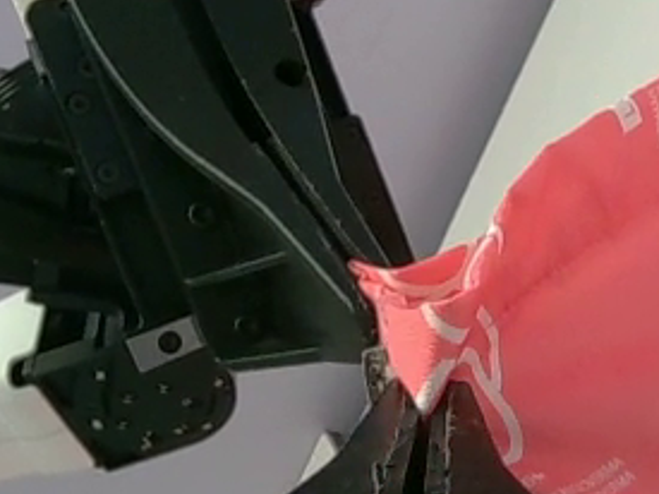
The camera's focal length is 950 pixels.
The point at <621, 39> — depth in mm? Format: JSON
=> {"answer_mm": 616}
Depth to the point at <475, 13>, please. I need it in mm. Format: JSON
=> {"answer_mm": 767}
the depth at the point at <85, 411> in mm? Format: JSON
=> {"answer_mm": 354}
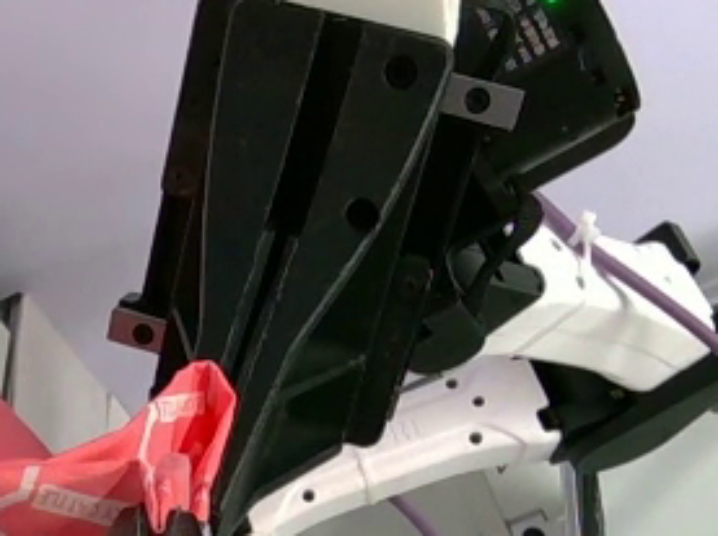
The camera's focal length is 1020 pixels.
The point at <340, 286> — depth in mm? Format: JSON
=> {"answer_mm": 219}
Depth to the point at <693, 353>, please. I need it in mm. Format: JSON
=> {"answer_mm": 554}
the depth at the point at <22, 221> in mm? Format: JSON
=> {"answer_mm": 769}
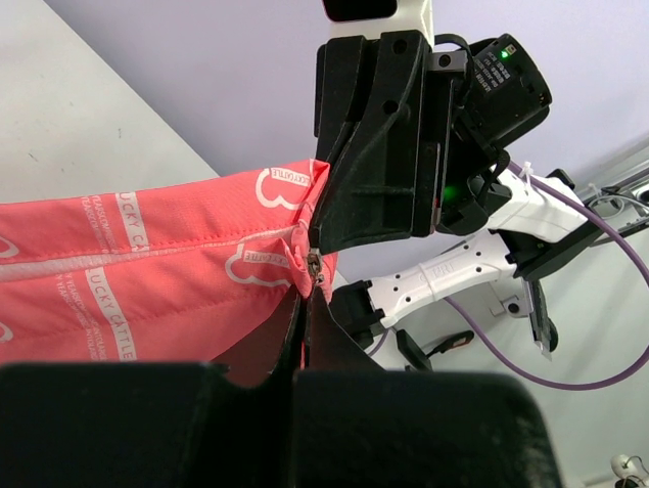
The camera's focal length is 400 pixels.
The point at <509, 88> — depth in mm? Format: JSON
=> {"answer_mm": 246}
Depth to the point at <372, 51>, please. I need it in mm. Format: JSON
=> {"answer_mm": 193}
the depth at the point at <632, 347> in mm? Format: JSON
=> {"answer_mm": 1278}
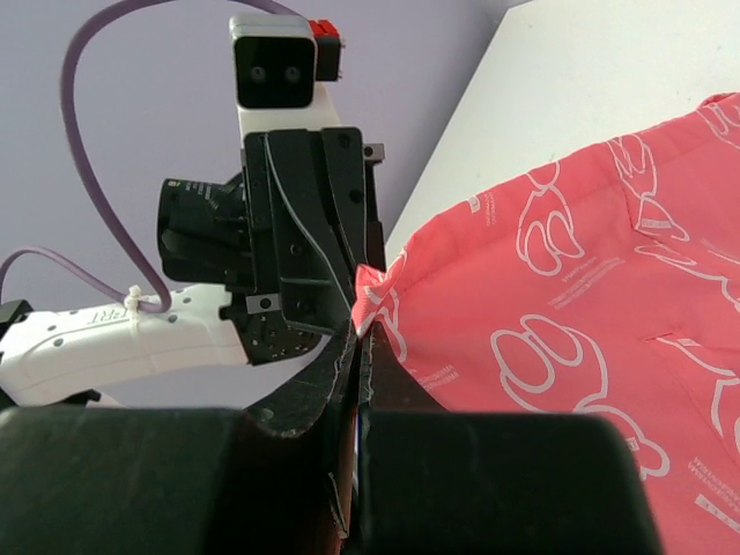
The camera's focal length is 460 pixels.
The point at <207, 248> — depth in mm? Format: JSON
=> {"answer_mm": 279}
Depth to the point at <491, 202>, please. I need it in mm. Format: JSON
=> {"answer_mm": 231}
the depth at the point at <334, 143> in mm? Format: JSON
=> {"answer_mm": 219}
